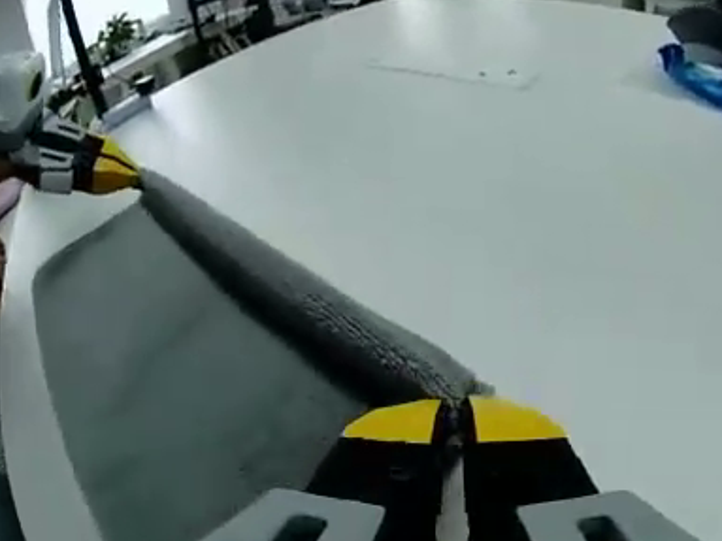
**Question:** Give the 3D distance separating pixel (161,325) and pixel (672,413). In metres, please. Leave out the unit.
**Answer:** 0.267

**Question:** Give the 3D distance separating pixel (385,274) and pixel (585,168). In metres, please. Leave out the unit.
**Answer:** 0.161

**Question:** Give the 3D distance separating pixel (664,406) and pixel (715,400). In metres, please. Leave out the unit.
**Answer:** 0.026

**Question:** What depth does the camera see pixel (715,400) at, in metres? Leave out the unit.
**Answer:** 0.113

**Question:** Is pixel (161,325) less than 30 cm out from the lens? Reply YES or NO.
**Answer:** YES

